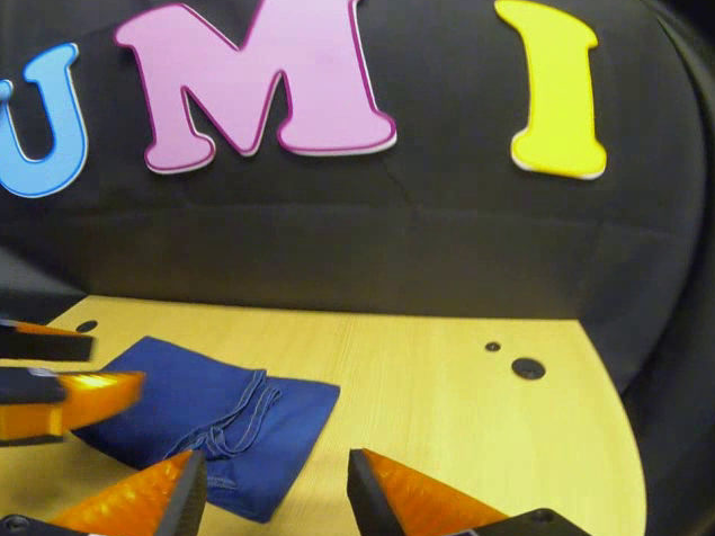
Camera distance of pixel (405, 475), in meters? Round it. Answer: 0.13 m.
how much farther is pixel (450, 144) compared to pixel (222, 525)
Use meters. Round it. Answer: 0.18 m.
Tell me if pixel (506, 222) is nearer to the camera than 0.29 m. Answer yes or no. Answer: No.
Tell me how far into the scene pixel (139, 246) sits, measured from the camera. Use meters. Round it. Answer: 0.57 m.
